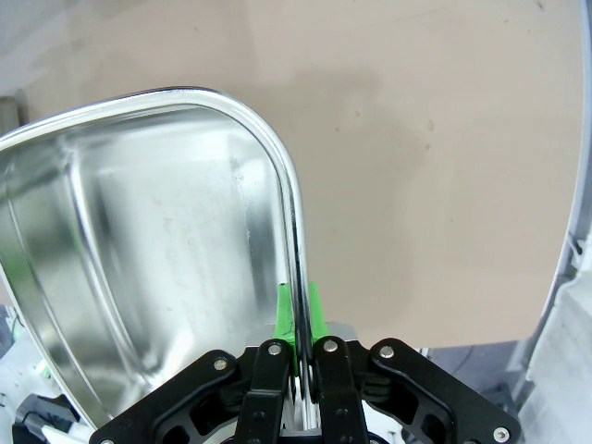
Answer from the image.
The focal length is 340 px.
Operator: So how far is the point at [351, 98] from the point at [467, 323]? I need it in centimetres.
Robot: 32.0 centimetres
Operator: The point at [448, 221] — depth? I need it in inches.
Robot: 13.9 inches
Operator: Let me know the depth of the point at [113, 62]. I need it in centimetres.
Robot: 31.1 centimetres
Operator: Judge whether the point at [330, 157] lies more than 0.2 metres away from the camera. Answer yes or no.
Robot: yes
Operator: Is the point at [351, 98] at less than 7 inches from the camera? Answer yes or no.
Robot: no
